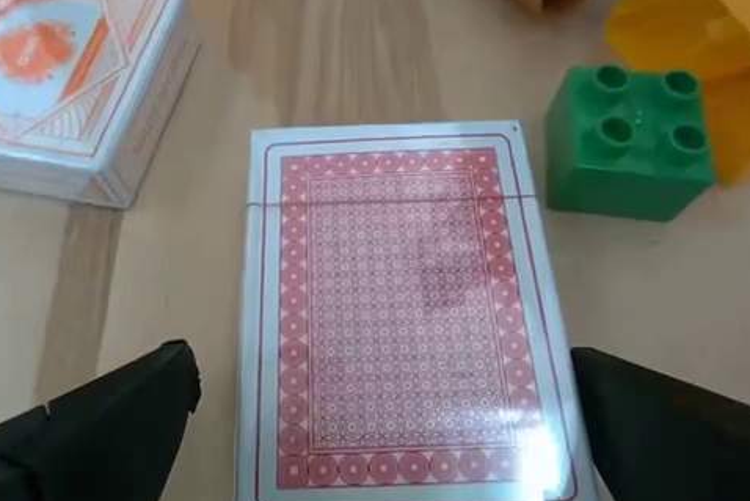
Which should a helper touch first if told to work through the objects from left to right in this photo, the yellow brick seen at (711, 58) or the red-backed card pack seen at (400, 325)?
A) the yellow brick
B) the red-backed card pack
B

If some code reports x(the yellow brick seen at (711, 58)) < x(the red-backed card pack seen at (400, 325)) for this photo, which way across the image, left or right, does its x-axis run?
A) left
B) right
A

